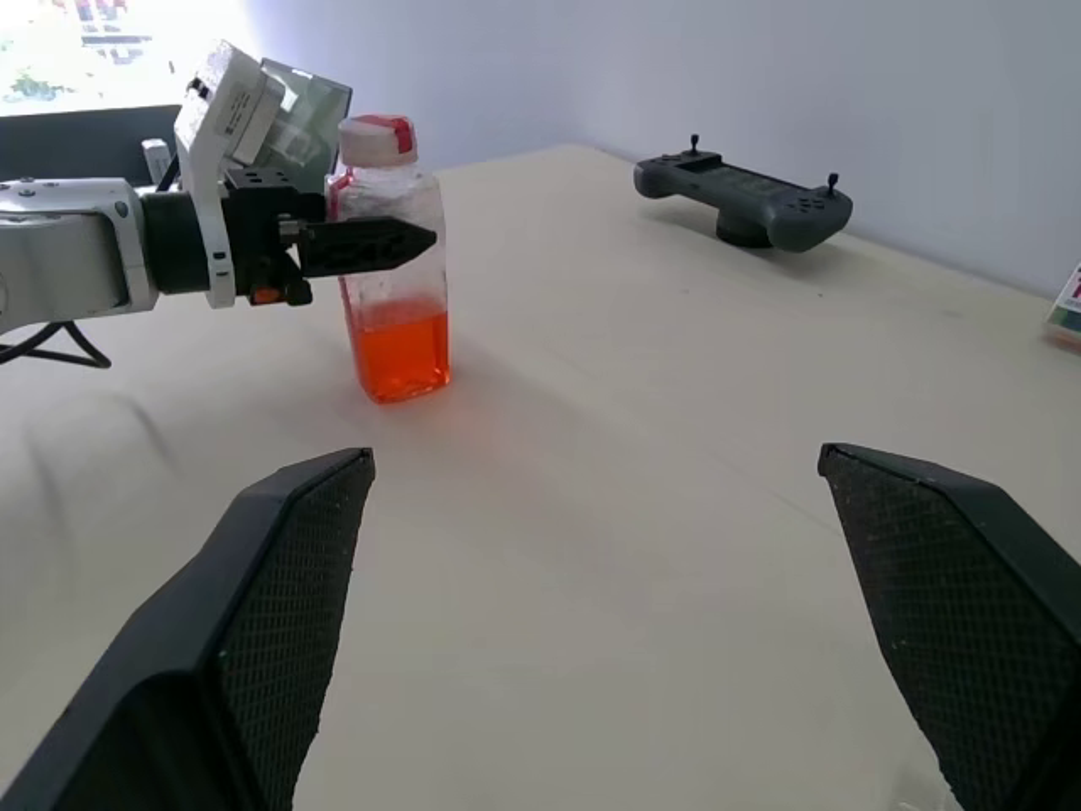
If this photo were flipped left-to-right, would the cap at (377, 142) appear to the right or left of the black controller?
right
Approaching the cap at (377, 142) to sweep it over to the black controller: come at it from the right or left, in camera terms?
left
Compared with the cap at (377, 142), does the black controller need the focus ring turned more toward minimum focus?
no
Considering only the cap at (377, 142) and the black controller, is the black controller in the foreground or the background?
the background
